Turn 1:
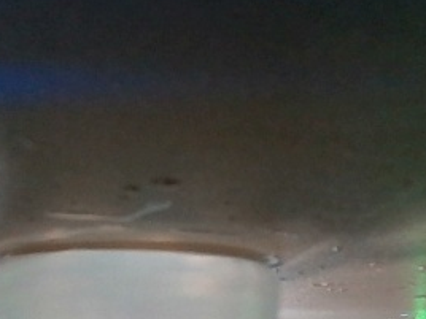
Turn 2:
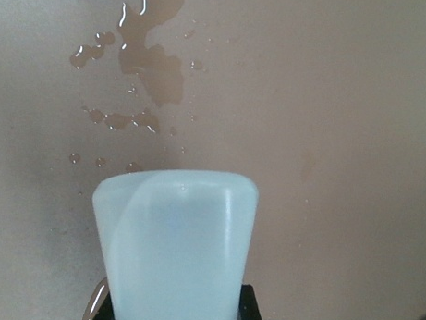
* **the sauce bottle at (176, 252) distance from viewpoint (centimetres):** 12.5
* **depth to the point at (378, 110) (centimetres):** 43.4
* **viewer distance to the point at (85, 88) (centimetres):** 29.7
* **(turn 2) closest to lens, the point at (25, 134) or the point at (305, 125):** point at (25, 134)
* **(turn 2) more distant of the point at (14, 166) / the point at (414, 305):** point at (414, 305)
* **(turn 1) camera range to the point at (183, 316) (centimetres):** 11.3
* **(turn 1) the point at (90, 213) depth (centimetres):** 9.6
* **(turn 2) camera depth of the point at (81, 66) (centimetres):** 29.0
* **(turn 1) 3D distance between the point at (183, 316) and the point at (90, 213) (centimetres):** 3.0
